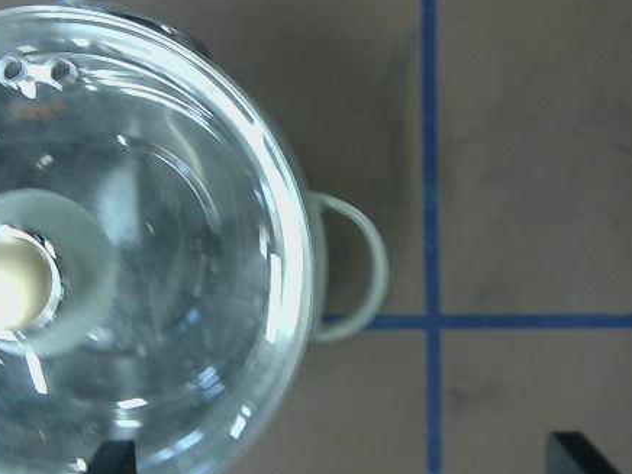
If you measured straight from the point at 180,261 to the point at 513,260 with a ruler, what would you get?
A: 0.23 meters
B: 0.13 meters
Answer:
A
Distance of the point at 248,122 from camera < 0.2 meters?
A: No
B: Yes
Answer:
A
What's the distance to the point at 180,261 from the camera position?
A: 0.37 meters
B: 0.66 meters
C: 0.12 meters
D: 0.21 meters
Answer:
A
